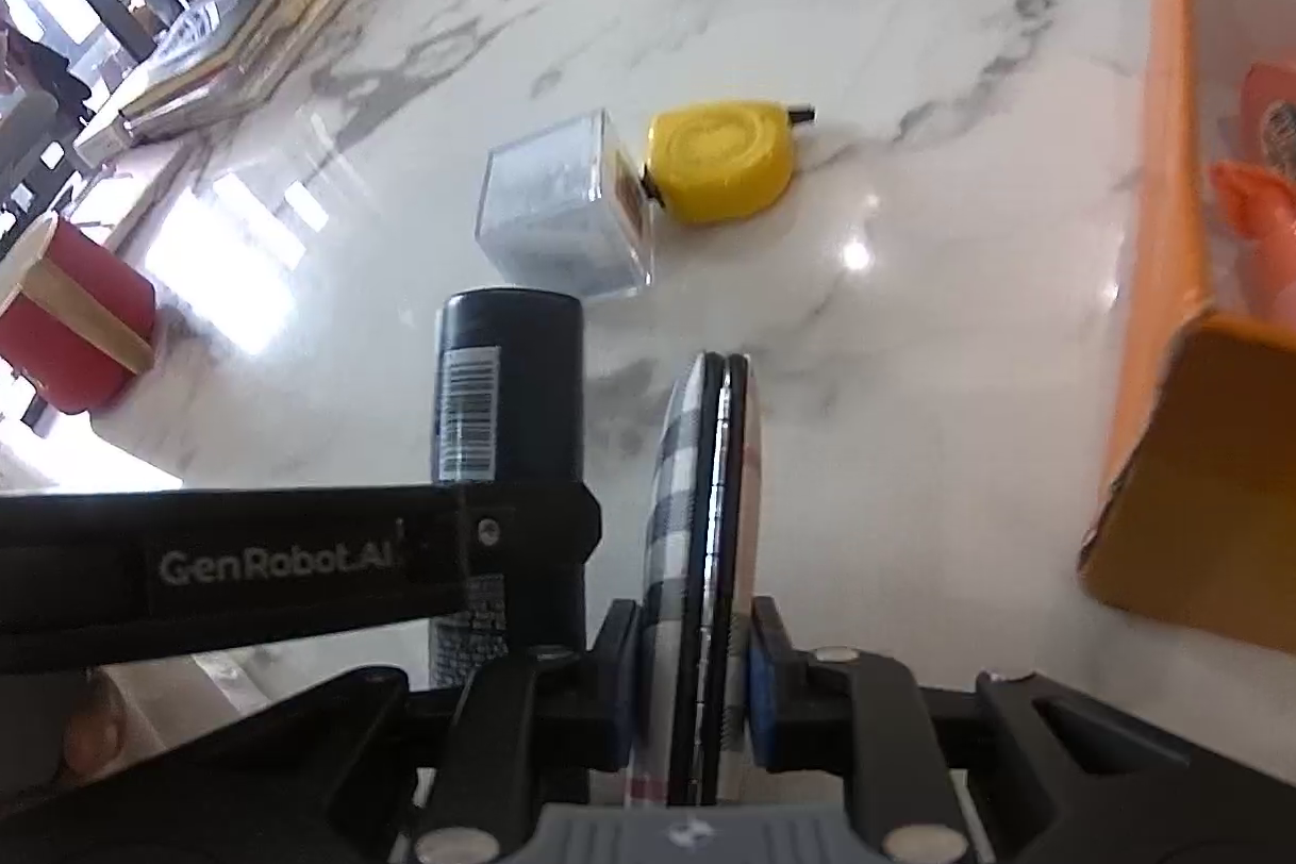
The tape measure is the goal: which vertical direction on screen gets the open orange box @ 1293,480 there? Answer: Up.
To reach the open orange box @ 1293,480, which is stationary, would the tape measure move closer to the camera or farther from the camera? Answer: Closer.
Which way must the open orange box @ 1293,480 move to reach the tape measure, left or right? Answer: Left.
